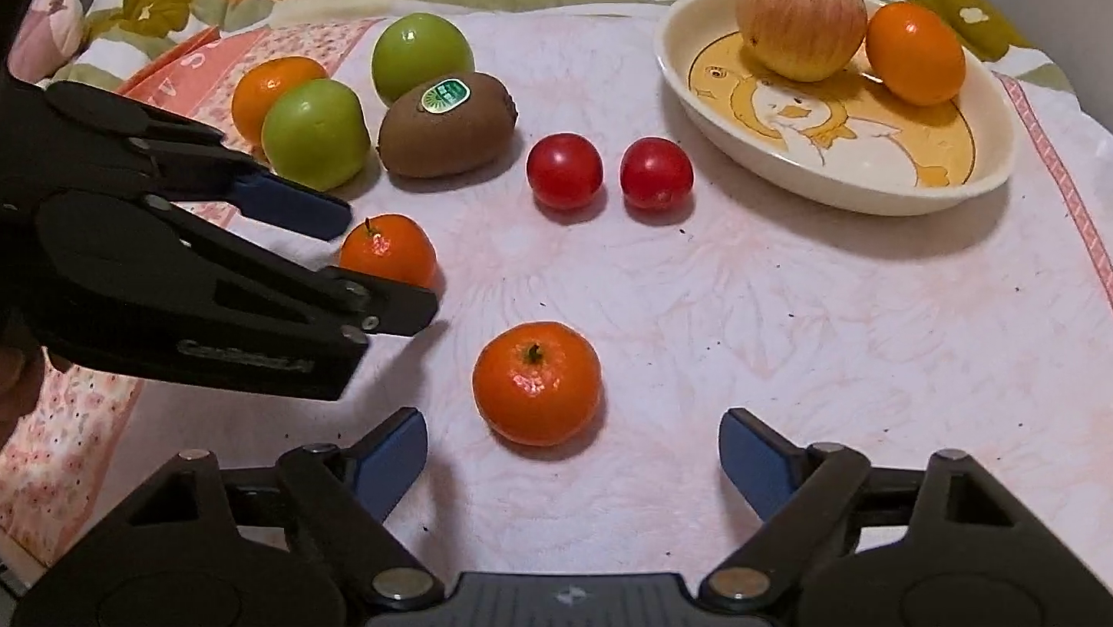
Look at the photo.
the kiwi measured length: 6.4 centimetres
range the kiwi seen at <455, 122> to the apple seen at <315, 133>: 6.4 centimetres
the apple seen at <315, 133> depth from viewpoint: 22.9 centimetres
